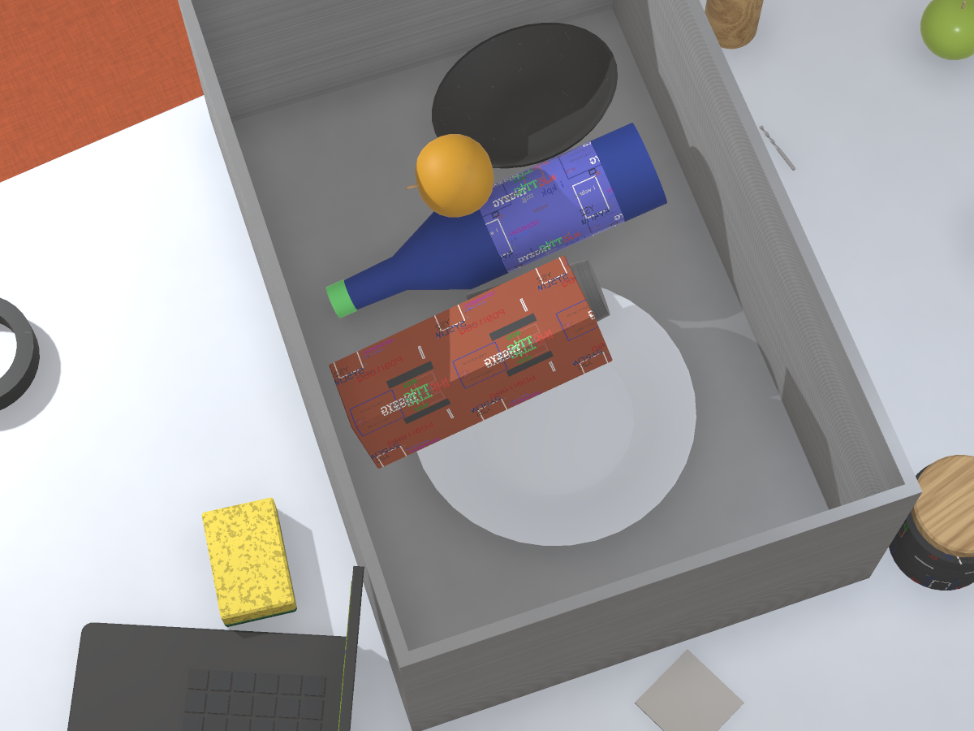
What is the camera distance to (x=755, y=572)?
1461 mm

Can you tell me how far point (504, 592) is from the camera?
160.8 cm

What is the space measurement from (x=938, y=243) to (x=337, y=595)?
62.0 cm

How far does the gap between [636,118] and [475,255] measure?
0.778 ft

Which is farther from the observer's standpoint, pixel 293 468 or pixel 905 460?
pixel 293 468

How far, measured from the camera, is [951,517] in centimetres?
152.8

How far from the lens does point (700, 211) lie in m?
1.743

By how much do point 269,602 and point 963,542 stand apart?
558 millimetres

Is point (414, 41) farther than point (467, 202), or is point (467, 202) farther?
point (414, 41)

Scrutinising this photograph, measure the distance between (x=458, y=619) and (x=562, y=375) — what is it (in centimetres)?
22.1

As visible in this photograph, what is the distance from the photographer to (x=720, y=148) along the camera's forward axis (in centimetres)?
161.4

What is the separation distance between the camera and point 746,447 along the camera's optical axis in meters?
1.656

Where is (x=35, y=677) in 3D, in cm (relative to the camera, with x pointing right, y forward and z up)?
(-37.0, 158.6, -25.5)

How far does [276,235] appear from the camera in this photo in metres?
1.737

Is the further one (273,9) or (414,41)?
(414,41)

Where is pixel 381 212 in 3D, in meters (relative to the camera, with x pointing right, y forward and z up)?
(-0.095, 1.745, 0.138)

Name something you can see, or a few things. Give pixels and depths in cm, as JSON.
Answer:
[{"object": "box", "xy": [470, 362], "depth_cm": 152.8}]

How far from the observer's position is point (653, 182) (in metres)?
1.644
